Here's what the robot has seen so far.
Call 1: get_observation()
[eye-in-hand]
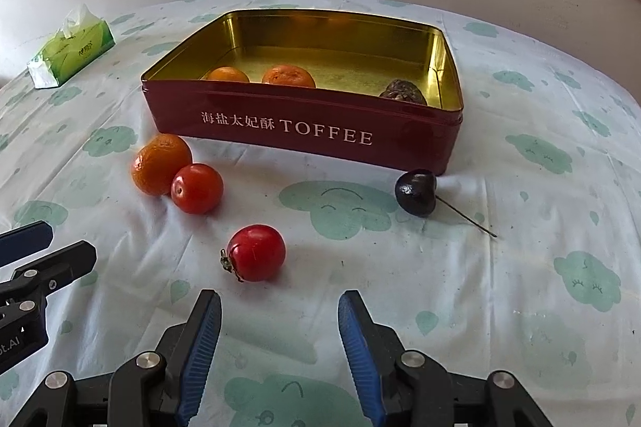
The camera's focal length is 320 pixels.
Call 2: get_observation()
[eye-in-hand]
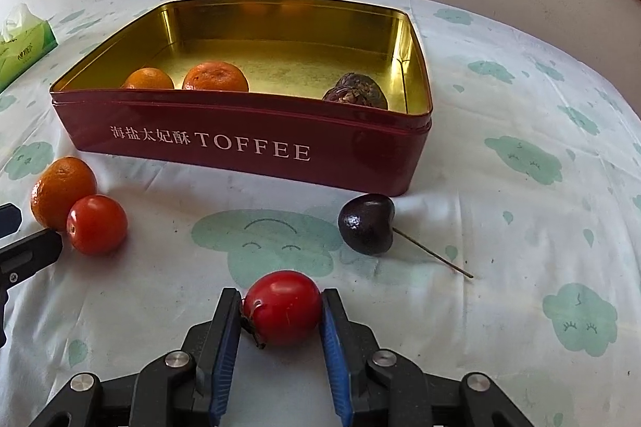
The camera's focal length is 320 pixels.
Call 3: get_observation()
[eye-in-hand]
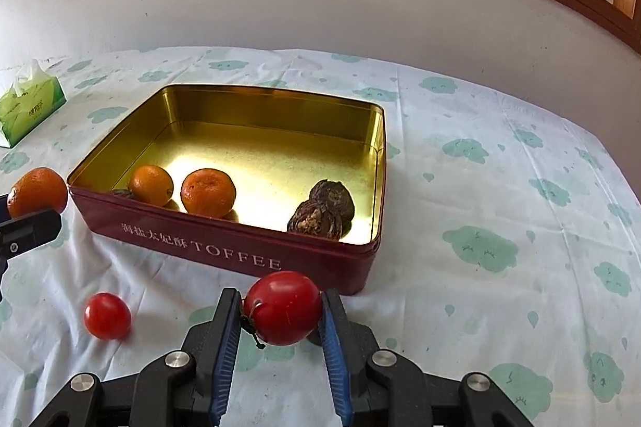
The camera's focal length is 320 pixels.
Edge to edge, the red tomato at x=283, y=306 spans 2.8 cm.
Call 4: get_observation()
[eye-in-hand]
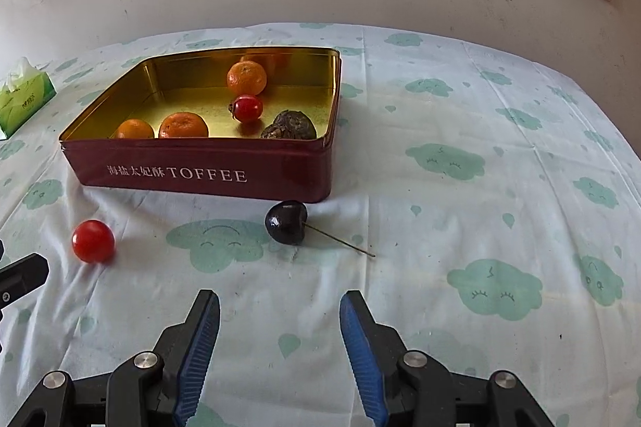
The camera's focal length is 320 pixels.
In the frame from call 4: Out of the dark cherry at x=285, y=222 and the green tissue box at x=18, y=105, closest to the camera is the dark cherry.
